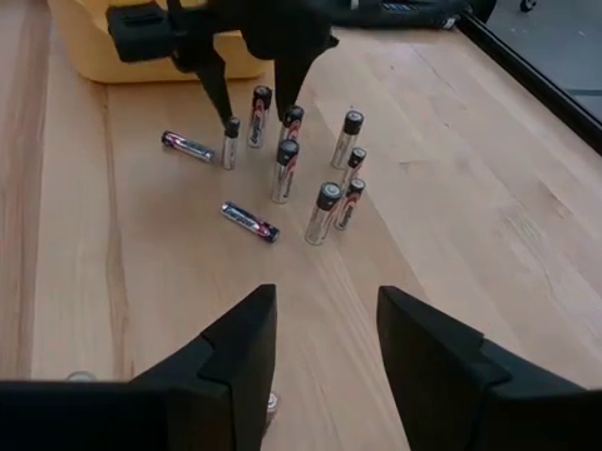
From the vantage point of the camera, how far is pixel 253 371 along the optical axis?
0.238ft

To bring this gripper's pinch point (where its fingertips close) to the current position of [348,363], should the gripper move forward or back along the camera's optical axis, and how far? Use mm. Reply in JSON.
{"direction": "forward", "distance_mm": 121}

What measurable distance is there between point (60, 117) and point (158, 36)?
0.454 ft

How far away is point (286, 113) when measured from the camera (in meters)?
0.298

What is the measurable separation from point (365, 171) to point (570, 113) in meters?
0.291

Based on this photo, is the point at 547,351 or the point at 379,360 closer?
the point at 379,360

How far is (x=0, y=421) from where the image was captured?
0.114ft

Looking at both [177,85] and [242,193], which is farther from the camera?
[177,85]

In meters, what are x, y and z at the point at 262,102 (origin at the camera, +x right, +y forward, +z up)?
(-0.029, 0.308, 0.094)

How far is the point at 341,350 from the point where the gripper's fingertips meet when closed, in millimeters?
138

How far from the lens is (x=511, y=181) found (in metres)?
0.378

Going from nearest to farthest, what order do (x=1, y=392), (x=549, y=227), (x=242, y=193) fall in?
(x=1, y=392), (x=242, y=193), (x=549, y=227)

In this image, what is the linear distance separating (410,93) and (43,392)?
0.465 metres

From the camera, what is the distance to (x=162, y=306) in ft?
0.755

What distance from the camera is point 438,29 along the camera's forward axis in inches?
22.90

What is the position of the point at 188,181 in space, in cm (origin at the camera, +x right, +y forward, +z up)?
(-8.3, 29.8, 3.3)

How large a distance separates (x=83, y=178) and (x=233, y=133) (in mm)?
110

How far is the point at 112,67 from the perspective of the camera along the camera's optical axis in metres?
0.333

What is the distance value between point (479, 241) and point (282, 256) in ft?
0.519

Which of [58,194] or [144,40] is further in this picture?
[58,194]

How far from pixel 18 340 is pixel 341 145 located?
0.822ft

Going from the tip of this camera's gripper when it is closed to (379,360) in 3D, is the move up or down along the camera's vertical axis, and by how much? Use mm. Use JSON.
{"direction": "down", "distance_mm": 59}

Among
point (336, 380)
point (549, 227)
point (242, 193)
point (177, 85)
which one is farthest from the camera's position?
point (177, 85)

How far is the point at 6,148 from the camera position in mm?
283

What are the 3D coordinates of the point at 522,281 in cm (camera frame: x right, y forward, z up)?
(16.2, 29.9, -4.1)

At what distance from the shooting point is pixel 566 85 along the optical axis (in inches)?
102.42

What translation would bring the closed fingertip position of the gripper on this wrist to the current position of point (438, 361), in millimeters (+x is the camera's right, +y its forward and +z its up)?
(16, -38, -5)
